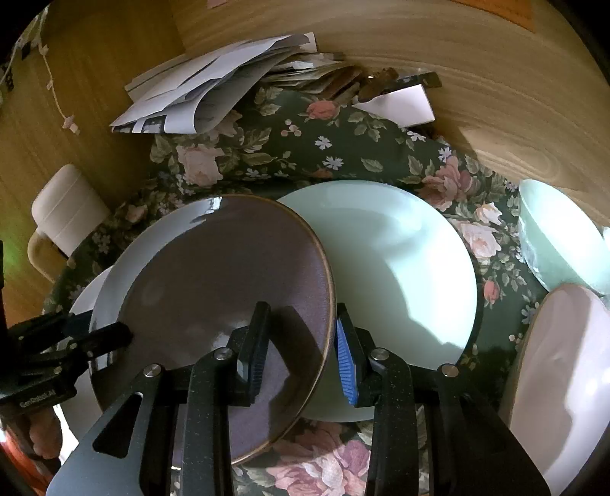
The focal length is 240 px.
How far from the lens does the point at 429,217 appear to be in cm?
16.5

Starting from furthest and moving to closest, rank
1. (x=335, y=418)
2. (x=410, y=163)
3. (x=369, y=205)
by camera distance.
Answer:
(x=369, y=205) > (x=410, y=163) > (x=335, y=418)

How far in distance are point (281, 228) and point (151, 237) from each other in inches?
4.84

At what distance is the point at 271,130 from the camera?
6.38 inches

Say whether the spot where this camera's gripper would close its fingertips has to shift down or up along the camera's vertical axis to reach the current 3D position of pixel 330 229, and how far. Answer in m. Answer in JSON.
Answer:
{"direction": "up", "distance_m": 0.056}

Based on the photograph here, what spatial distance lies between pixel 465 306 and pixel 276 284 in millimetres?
121

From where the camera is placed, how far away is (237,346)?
84 millimetres

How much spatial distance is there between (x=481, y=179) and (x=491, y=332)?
14.0 centimetres

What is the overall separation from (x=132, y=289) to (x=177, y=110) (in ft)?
0.487

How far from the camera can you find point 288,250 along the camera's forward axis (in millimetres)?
141

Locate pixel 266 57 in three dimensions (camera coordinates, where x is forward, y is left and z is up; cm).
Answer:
(13.0, 2.4, 14.6)

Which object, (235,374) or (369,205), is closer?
(235,374)

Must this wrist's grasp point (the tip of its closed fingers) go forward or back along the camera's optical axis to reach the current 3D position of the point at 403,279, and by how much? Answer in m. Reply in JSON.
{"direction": "forward", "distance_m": 0.025}

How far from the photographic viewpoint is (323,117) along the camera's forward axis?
0.148 metres

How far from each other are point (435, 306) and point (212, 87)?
0.668 ft

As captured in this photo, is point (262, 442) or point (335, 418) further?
point (335, 418)

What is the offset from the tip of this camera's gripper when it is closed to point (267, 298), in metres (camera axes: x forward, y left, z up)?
(0.003, 0.019, 0.011)

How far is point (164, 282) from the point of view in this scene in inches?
6.40

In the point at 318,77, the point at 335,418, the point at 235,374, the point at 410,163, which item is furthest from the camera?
the point at 410,163

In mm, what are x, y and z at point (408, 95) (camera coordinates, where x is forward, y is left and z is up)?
(142, -88, 125)

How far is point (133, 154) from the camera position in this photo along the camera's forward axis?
0.810 feet

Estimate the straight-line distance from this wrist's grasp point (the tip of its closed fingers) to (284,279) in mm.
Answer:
24

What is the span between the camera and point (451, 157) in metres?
0.156

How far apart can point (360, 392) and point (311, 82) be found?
0.621 ft

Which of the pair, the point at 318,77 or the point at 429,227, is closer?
the point at 318,77

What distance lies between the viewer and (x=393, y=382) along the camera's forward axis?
0.200ft

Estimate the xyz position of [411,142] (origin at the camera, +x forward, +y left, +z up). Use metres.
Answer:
(0.154, -0.088, 0.086)
